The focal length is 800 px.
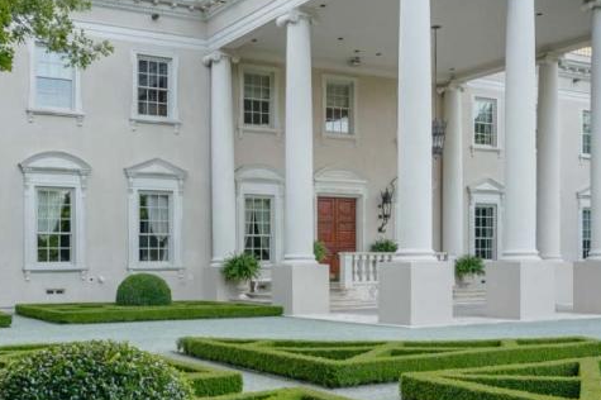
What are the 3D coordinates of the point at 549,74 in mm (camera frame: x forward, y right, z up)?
(25509, 7795, 3961)

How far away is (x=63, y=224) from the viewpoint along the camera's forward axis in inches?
863

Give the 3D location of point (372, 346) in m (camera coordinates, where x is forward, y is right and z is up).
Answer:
(11.71, 1.04, -2.12)

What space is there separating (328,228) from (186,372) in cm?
1744

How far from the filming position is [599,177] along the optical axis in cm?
2021

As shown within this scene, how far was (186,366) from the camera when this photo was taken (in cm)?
955

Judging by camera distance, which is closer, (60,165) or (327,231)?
(60,165)

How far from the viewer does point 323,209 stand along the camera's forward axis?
26.3 meters

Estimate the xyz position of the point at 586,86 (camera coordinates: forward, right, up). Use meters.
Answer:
(32.76, 11.46, 4.56)

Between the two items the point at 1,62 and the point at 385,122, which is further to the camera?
the point at 385,122

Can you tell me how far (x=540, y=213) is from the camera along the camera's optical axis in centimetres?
2390

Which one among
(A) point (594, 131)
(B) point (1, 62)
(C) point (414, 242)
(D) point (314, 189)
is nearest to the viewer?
(B) point (1, 62)

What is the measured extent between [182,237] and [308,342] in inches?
473

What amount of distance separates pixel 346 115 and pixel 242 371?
1709 cm

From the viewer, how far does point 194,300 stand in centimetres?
2320

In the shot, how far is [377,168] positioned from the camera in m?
27.4

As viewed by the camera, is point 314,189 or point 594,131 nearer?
point 594,131

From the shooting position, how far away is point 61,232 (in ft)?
71.6

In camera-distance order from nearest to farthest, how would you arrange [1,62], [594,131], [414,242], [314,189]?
[1,62] → [414,242] → [594,131] → [314,189]

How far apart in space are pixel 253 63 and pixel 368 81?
14.5 feet

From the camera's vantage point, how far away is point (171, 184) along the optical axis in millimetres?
23498

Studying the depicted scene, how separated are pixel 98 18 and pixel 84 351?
64.3 ft

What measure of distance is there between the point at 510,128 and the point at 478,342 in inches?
300
